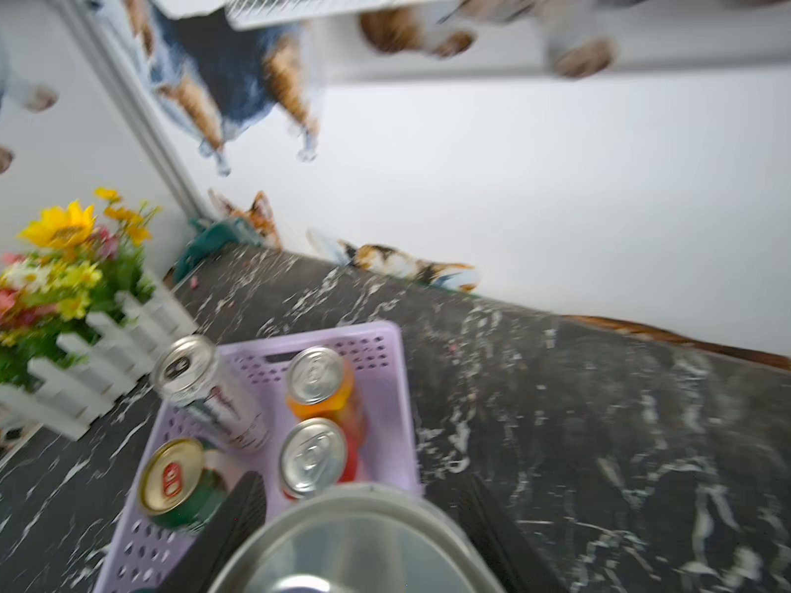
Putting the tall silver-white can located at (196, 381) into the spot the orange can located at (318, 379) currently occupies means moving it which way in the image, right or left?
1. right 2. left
1
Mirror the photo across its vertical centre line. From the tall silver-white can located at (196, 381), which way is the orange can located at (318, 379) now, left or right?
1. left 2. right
1
